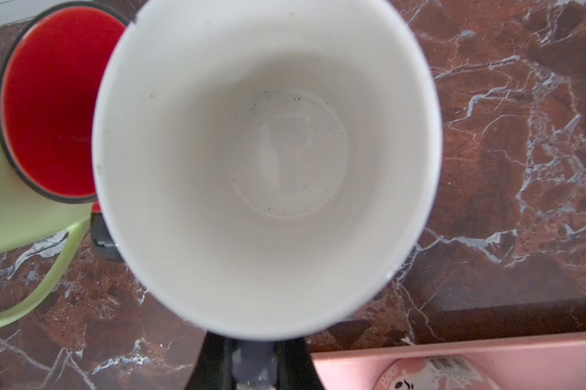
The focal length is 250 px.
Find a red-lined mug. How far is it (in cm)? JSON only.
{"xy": [61, 51], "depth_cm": 13.3}
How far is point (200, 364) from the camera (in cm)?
5.9
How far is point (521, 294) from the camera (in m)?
0.162
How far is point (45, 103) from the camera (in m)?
0.139
